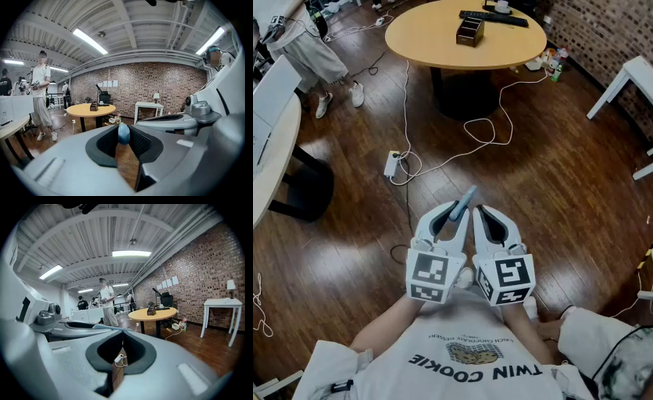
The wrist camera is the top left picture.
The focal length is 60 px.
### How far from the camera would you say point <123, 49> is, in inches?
Approx. 84.6 in.

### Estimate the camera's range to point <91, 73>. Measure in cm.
Approx. 308.2 cm.

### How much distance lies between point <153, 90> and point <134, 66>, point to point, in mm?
Approx. 1278 mm.

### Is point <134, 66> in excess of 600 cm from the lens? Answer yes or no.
No.

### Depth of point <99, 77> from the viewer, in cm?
Approx. 285.7 cm.

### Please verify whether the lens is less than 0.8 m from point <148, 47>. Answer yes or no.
No.

